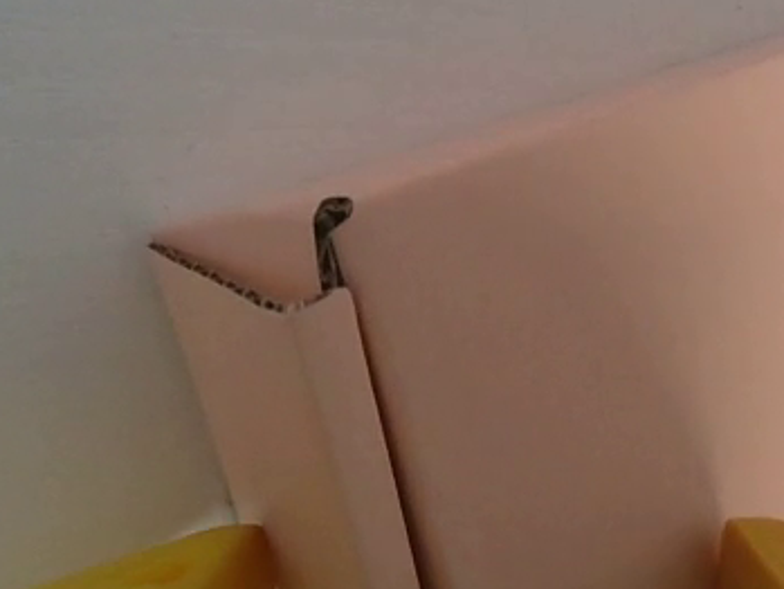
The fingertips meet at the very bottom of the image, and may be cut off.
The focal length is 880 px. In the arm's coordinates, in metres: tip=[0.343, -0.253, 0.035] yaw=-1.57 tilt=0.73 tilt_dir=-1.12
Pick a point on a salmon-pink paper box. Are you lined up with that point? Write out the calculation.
Salmon-pink paper box: at (751, 291)
Where the gripper would land, going straight down: (489, 569)
Error right in the picture ~ 0.024 m
Error up in the picture ~ 0.029 m
Picture right, in the arm's axes = (cos(yaw), sin(yaw)) = (cos(-1.57), sin(-1.57)) = (0.001, -1.000)
Picture up, in the arm's axes = (-sin(yaw), cos(yaw)) = (1.000, 0.001)
Move = error right * picture right + error up * picture up = 0.024 * (0.001, -1.000) + 0.029 * (1.000, 0.001) = (0.029, -0.024) m
New position = tip + move = (0.343, -0.253) + (0.029, -0.024) = (0.372, -0.277) m
Distance to move = sqrt(0.029**2 + (-0.024)**2) = 0.038 m
Lined up (within 0.02 m)? 0.038 >= 0.02, so no
